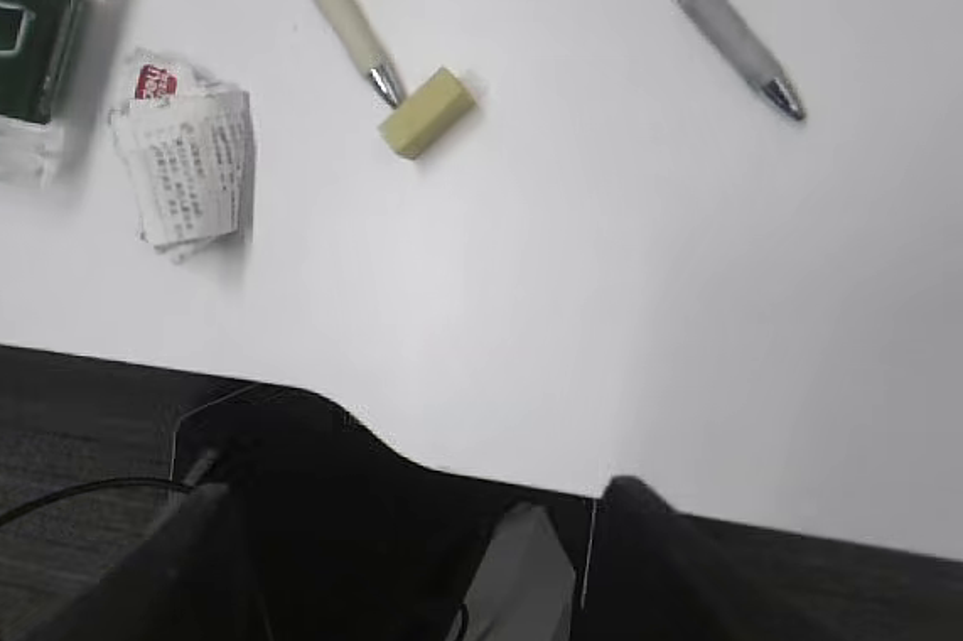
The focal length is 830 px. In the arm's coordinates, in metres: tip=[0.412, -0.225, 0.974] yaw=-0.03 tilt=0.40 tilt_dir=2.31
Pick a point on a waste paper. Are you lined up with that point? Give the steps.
Waste paper: pixel (188, 167)
Where the gripper would land: (557, 373)
Offset right in the image ≈ -0.129 m
Offset up in the image ≈ 0.073 m
Image right, in the arm's axes = (cos(yaw), sin(yaw)) = (cos(-0.03), sin(-0.03)) = (1.000, -0.030)
Image up, in the arm's axes = (-sin(yaw), cos(yaw)) = (0.030, 1.000)
Move = offset right × image right + offset up × image up = -0.129 × (1.000, -0.030) + 0.073 × (0.030, 1.000) = (-0.127, 0.077) m
New position = tip + move = (0.412, -0.225) + (-0.127, 0.077) = (0.285, -0.148) m
Length of the move = √((-0.127)² + 0.077²) = 0.149 m
Lined up (within 0.02 m)? 0.149 ≥ 0.02, so no
